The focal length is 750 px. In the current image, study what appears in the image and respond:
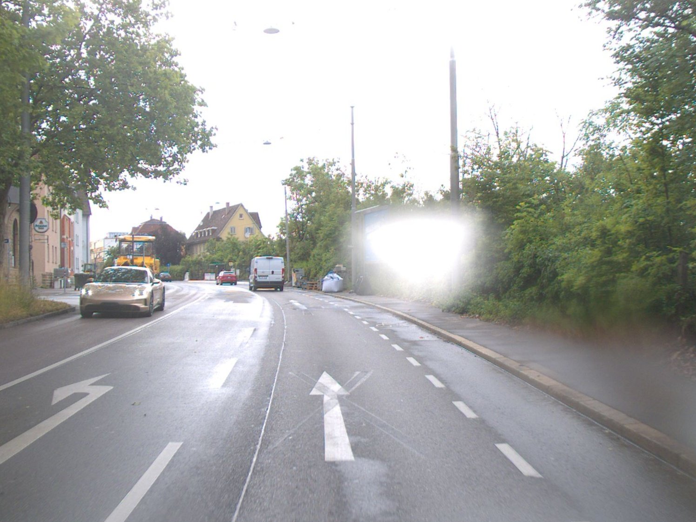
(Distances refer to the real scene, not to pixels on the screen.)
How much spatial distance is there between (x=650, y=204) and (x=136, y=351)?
29.3ft

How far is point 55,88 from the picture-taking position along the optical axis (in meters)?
23.0

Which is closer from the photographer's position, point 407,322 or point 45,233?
point 407,322

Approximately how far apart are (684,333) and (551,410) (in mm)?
4844

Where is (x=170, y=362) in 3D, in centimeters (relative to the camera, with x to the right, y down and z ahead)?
(-279, 152, 1185)

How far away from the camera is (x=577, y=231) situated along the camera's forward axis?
52.2 ft

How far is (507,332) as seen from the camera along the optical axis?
15.0 m

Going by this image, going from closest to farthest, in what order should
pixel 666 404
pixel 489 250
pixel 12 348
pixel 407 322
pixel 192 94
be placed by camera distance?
pixel 666 404, pixel 12 348, pixel 407 322, pixel 489 250, pixel 192 94

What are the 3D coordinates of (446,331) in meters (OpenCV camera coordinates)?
(2.04, 1.41, 15.60)

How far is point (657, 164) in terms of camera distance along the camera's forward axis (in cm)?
1376

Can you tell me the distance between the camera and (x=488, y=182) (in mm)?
21635

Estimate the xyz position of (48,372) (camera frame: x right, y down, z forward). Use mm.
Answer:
(-4303, 1529, 10855)

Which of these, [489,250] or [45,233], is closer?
[489,250]

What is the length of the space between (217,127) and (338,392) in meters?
17.0

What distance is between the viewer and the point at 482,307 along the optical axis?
766 inches

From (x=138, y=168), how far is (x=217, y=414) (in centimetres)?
1953

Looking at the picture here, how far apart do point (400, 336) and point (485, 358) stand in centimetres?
367

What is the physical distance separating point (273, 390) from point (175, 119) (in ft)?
57.4

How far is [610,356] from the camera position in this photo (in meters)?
11.0

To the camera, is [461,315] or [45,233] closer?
[461,315]

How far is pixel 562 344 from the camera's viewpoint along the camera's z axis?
1281 centimetres

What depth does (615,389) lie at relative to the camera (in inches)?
327

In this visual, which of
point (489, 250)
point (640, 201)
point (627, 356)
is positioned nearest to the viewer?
point (627, 356)
